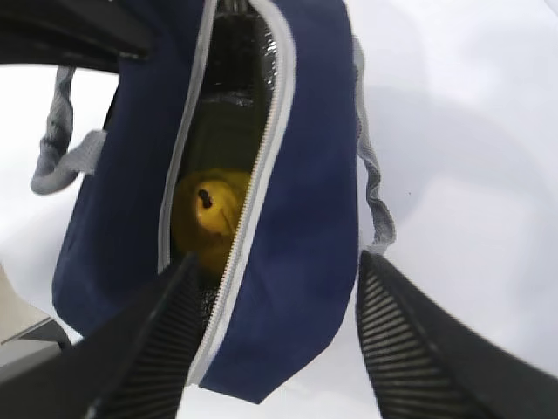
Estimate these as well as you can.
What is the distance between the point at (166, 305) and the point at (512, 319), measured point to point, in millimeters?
The distance is about 363mm.
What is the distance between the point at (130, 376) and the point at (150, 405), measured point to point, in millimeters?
The distance is about 15mm.
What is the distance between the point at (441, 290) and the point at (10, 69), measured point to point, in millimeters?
The distance is about 464mm.
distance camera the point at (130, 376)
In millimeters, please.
Estimated at 68mm.
